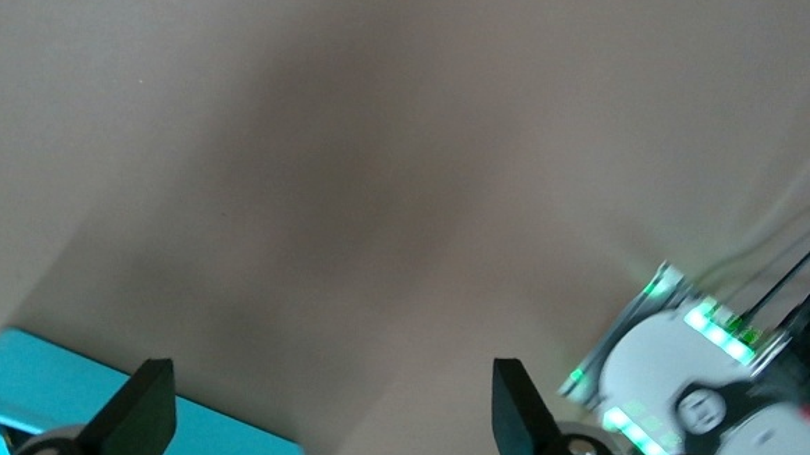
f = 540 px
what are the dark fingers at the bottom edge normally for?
They're gripper fingers, used to grasp and hold objects.

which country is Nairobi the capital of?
Kenya

The spot at column 43, row 376 closer than 80 centimeters to the fingertips?
yes

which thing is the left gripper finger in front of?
It's in front of the bright blue flat-sided object in the bottom left corner.

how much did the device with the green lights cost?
Can't tell the price of that device from a photo.

